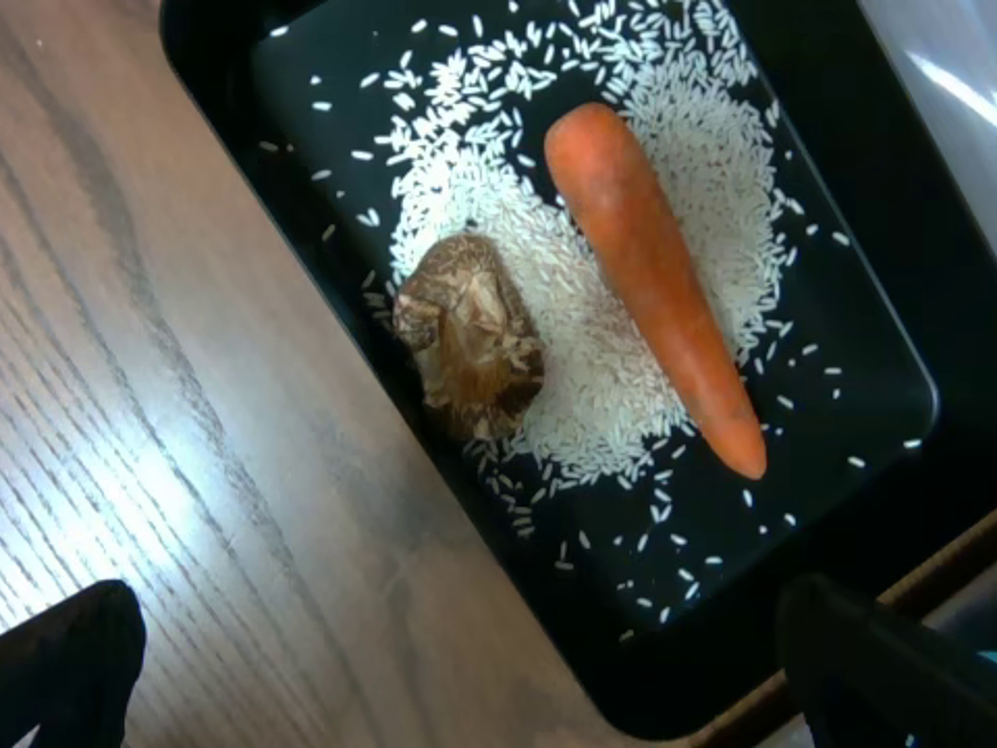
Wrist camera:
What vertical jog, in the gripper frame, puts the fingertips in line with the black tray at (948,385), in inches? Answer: Go 1.7 inches down.
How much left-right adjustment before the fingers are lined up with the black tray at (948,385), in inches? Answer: Best guess: 7.3 inches right.
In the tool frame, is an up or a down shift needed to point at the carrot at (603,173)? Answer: It's up.
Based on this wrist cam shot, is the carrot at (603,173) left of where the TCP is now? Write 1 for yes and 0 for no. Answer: 0
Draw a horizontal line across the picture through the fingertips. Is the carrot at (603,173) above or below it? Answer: The carrot at (603,173) appears above the fingertips in the picture.
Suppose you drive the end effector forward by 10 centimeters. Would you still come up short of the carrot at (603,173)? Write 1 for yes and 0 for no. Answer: 1
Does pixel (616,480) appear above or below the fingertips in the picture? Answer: In the picture, pixel (616,480) is above the fingertips.
